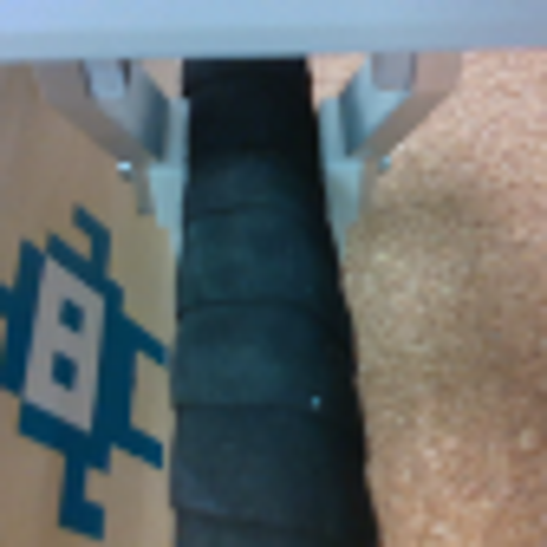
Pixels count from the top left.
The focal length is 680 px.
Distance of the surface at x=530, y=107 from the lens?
0.295 metres
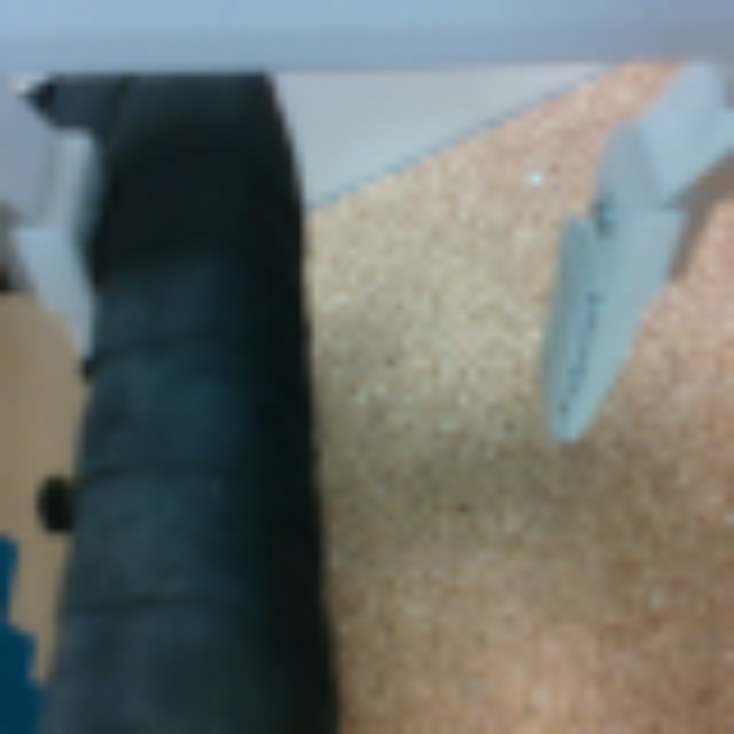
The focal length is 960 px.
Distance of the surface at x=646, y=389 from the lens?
0.270 metres
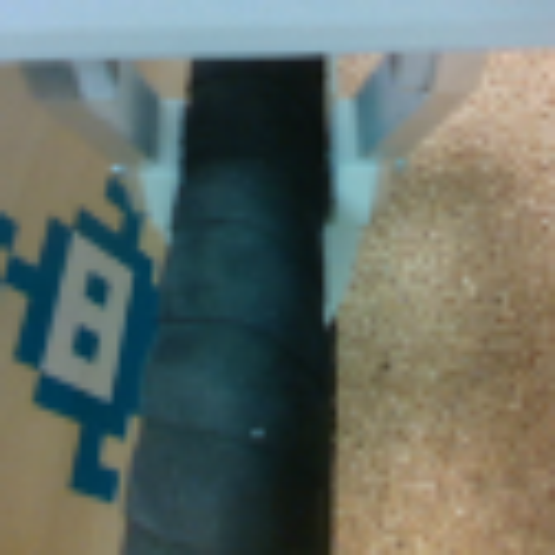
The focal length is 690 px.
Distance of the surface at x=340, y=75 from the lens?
0.366 metres
